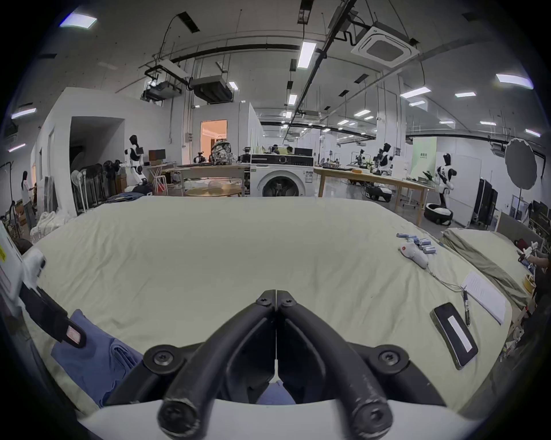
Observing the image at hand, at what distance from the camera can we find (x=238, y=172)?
161.8 centimetres

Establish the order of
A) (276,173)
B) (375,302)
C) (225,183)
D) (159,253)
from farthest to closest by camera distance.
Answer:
1. (225,183)
2. (276,173)
3. (159,253)
4. (375,302)

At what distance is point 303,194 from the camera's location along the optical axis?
1532 millimetres

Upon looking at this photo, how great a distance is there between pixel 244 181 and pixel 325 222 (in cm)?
128.3

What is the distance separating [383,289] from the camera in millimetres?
290

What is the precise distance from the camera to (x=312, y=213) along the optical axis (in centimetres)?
74.0

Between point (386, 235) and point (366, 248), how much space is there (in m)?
0.169

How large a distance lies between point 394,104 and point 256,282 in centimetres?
772.2

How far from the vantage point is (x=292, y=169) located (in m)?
1.427

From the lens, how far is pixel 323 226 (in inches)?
23.85

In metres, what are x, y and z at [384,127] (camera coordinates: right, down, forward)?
(4.260, -3.608, 4.752)

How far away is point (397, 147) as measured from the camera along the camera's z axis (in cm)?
480.8

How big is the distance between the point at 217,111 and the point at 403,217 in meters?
6.914

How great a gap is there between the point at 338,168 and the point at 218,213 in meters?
1.370

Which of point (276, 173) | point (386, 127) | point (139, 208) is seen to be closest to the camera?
point (139, 208)

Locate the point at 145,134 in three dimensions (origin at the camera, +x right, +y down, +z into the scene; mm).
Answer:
(-4249, -2804, 3699)

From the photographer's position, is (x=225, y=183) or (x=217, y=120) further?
(x=217, y=120)

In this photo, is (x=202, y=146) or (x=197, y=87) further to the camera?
(x=202, y=146)

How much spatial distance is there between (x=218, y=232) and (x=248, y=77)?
8434mm

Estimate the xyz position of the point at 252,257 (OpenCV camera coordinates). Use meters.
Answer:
(-0.060, 0.096, 0.412)

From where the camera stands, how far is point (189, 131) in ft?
17.044

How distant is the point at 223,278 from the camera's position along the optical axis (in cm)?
32.9
